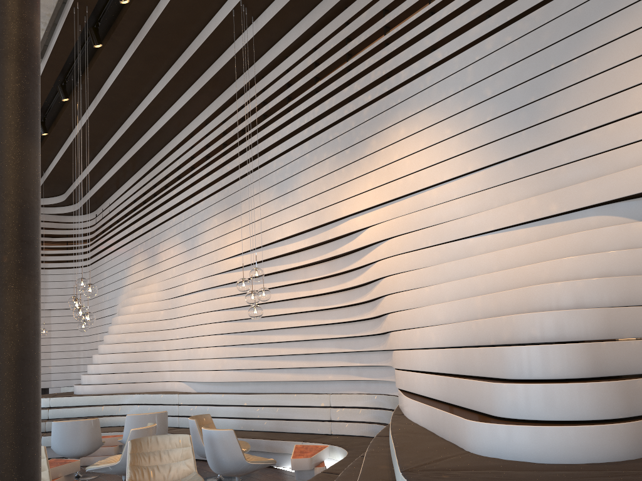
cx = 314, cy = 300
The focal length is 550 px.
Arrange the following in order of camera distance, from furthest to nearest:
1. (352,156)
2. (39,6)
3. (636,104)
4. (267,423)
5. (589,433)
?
(267,423) → (352,156) → (636,104) → (39,6) → (589,433)

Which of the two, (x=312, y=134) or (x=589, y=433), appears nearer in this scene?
(x=589, y=433)

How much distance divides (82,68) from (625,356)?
29.0ft

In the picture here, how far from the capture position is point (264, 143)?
724cm

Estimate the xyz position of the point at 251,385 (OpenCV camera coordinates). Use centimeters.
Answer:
(-92, 125, 812)

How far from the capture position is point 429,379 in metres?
4.02

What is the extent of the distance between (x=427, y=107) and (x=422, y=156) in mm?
445

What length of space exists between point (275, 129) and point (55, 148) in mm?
6627

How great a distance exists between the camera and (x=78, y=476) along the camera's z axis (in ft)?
23.3

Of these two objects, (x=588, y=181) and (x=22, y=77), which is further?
(x=588, y=181)

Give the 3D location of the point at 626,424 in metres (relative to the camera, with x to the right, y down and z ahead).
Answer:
(1.38, 0.55, 2.45)

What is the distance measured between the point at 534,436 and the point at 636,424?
456 millimetres

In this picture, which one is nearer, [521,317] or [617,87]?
[521,317]

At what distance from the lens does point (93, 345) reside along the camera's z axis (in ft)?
44.3

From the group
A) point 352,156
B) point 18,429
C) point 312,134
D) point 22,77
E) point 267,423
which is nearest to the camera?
point 18,429

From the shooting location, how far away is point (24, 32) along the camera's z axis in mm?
2824

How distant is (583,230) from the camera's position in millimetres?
3780

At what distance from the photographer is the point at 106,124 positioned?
1007 cm

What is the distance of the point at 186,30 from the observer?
7.29 m

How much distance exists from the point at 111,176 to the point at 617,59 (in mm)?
10389

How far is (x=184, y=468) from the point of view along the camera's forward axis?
500 cm

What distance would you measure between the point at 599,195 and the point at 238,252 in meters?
5.05

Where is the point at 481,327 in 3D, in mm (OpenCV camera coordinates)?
(1087, 180, 3593)
